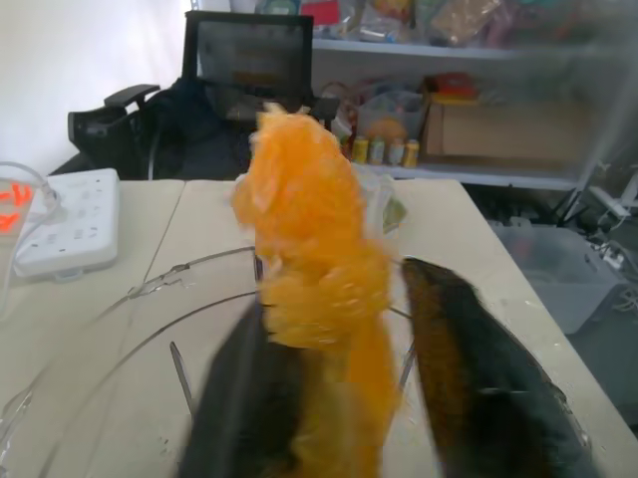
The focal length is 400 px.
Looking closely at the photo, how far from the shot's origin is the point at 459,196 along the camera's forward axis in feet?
1.722

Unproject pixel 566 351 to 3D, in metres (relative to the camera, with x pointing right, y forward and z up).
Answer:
(0.201, 0.316, -0.089)

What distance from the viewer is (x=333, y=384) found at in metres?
0.072

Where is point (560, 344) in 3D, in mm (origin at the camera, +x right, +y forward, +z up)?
(199, 322, -84)

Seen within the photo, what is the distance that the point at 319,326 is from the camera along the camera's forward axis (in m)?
0.070

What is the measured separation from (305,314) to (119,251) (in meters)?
0.392

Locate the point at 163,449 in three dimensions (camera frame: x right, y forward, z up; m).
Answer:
(-0.098, 0.244, -0.131)

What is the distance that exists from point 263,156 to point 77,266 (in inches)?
14.47

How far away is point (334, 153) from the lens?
0.079 m

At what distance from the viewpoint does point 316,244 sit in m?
0.074

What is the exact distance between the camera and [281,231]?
0.246 ft

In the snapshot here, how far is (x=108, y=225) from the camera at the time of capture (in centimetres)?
40.6

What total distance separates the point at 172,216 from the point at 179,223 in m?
0.019

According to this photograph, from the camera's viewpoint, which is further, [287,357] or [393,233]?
[393,233]

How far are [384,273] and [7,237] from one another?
468 millimetres

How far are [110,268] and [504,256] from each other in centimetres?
40.7

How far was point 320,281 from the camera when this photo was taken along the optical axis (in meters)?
0.072

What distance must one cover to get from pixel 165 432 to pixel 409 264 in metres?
0.234

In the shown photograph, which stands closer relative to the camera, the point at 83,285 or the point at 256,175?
the point at 256,175

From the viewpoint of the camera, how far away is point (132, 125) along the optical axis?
100.9cm

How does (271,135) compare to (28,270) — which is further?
(28,270)
